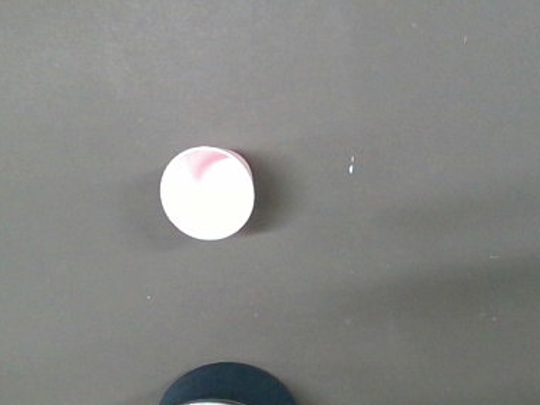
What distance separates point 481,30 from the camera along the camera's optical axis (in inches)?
19.11

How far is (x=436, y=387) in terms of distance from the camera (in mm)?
557

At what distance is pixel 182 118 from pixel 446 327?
32.8 centimetres

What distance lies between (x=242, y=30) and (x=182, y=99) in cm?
8.2

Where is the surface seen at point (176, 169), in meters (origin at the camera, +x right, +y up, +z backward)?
(-0.074, 0.026, -0.453)

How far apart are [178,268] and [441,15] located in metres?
0.337

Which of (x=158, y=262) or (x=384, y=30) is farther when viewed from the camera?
(x=158, y=262)

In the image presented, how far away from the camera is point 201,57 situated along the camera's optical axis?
51.0 centimetres

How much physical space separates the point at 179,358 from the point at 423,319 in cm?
25.3

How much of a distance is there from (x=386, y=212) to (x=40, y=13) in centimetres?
35.9

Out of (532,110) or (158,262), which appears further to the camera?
(158,262)

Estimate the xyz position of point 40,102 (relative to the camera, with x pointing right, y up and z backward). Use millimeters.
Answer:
(-210, 91, -528)

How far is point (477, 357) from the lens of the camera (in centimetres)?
54.7

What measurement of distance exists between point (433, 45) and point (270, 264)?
0.823 feet

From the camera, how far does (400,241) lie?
1.735ft

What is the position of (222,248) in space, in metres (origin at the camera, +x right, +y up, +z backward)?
(-0.046, -0.045, -0.544)

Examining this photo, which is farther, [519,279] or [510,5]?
[519,279]

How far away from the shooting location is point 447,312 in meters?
0.540

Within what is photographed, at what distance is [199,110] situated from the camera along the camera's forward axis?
0.519m

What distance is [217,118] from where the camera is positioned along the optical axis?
1.704 feet

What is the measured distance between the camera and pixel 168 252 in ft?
1.802
